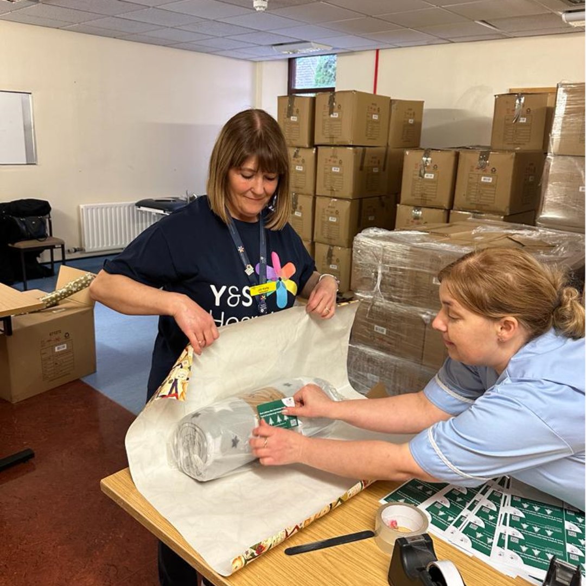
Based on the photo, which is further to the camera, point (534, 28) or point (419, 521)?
point (534, 28)

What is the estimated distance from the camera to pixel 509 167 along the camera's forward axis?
336cm

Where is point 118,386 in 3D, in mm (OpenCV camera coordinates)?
(-1067, 569, 3334)

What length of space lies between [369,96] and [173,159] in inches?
146

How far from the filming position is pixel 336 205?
4090mm

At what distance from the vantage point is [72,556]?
77.9 inches

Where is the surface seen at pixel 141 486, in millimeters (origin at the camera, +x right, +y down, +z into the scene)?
(-290, 370, 1043)

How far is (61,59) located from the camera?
18.9 ft

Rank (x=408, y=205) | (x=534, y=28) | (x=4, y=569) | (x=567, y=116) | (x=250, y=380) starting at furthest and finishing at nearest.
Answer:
1. (x=534, y=28)
2. (x=408, y=205)
3. (x=567, y=116)
4. (x=4, y=569)
5. (x=250, y=380)

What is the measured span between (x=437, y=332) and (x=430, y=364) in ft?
0.54

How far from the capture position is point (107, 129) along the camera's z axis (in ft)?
20.7

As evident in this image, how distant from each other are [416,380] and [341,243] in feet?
5.99

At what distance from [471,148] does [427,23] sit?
170cm

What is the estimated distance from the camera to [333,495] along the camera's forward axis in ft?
3.43

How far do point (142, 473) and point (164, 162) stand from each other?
6.42 m

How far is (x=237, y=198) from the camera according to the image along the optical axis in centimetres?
141

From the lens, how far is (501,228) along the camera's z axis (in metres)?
2.64

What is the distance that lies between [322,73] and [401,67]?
54.1 inches

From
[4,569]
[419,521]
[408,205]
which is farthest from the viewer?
[408,205]

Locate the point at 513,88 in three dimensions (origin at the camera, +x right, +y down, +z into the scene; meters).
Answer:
(2.16, -2.00, 5.34)

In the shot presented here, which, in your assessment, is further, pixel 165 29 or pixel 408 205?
pixel 165 29

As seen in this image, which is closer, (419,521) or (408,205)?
(419,521)

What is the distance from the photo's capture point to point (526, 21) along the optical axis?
4.56m
